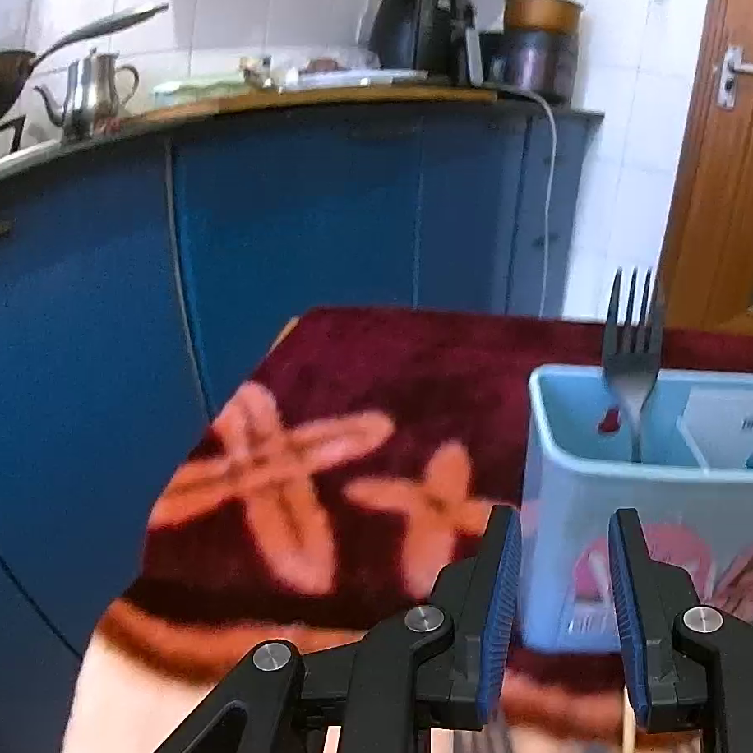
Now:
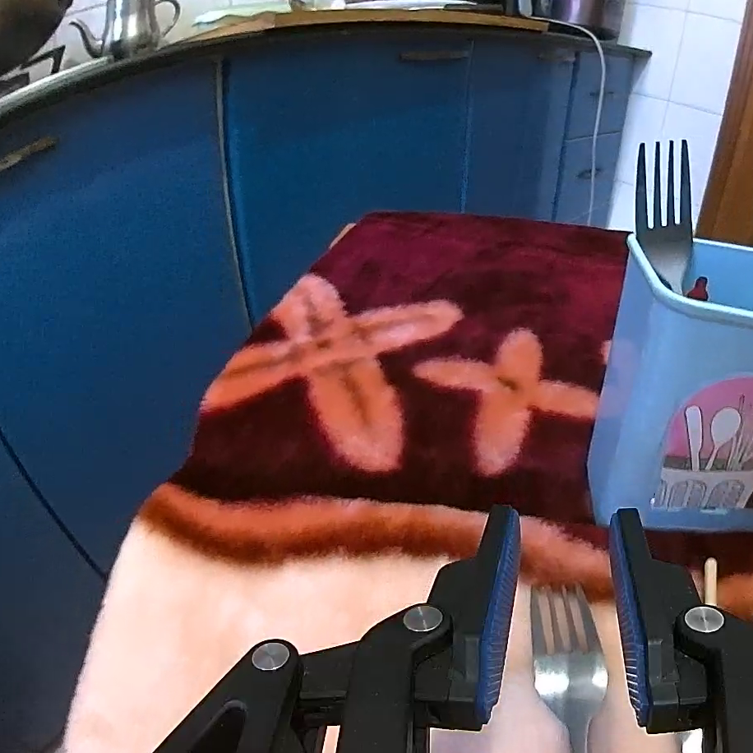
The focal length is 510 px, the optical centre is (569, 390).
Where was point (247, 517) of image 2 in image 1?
[194, 638]
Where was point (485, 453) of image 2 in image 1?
[413, 575]
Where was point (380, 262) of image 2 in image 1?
[317, 367]
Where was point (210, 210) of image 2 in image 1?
[163, 297]
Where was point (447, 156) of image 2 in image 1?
[398, 234]
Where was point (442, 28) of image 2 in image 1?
[390, 104]
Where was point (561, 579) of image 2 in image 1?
hidden
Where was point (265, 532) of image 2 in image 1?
[211, 653]
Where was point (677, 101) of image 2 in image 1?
[631, 164]
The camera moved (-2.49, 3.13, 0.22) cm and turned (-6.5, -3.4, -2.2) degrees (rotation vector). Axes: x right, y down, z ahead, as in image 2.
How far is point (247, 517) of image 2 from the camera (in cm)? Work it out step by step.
Match in image 1: (194, 638)
Lens distortion: too large to triangulate
Estimated depth ≈ 17.5 cm
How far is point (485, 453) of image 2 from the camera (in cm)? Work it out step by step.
Match in image 1: (413, 575)
Lens distortion: too large to triangulate
Estimated depth ≈ 23.1 cm
